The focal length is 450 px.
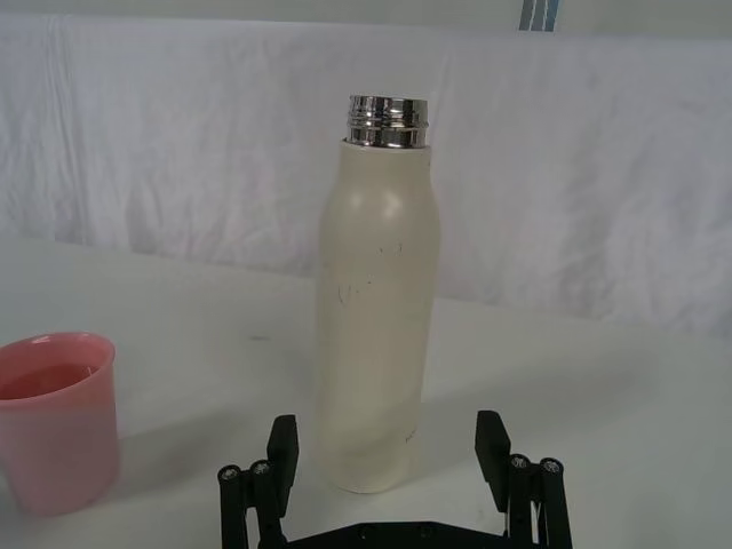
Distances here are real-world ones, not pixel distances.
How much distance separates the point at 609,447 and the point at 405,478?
15.6 centimetres

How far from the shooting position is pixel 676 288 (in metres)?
0.56

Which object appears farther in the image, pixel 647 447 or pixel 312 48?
pixel 312 48

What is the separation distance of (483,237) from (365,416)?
392 mm

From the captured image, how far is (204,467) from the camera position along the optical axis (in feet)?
0.94

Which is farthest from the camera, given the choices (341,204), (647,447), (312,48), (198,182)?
(198,182)

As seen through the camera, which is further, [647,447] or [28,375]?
[647,447]

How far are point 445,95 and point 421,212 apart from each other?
1.241ft

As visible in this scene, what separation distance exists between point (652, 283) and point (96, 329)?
25.03 inches

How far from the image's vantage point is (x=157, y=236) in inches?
26.99

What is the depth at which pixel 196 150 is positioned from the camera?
2.049 feet

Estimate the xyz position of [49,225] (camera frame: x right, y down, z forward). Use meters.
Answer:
(-0.517, -0.090, 0.720)

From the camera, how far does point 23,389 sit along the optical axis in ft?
0.82

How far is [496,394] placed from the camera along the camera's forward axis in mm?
381

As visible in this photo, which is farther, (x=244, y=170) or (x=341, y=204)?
(x=244, y=170)

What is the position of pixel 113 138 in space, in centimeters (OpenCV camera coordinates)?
(-36.9, -20.6, 64.4)

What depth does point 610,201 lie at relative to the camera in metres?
0.54

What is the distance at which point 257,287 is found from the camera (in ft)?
1.83

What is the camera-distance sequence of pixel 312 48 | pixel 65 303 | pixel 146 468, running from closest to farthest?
pixel 146 468 → pixel 65 303 → pixel 312 48

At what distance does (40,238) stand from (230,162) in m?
0.38

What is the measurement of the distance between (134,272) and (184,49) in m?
0.30

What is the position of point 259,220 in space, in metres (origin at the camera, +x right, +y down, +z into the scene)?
(-0.158, -0.087, 0.641)

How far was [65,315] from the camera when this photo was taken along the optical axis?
462mm
